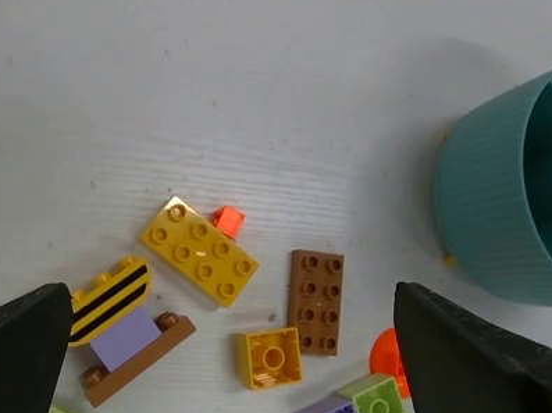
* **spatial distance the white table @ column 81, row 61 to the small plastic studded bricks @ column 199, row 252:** 0.129 m
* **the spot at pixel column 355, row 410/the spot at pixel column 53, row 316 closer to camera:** the spot at pixel column 53, row 316
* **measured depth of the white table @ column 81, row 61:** 0.310 m
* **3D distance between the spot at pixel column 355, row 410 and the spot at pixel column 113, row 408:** 0.139 m
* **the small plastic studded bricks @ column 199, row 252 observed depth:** 0.300 m
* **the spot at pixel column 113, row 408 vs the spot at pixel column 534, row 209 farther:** the spot at pixel column 534, row 209
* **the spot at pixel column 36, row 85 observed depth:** 0.299 m
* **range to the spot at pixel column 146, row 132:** 0.319 m
